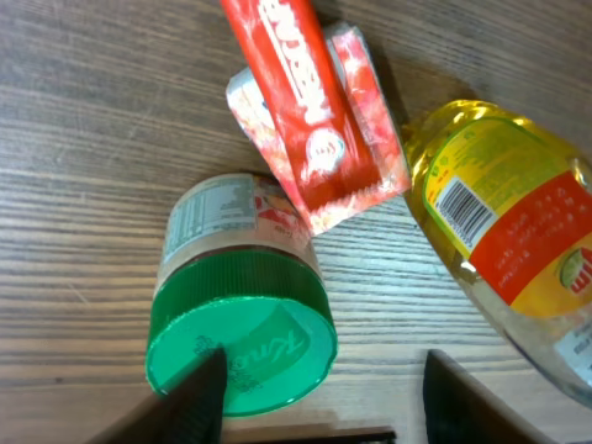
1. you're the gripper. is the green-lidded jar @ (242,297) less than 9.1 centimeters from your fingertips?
yes
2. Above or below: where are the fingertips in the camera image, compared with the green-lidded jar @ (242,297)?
below
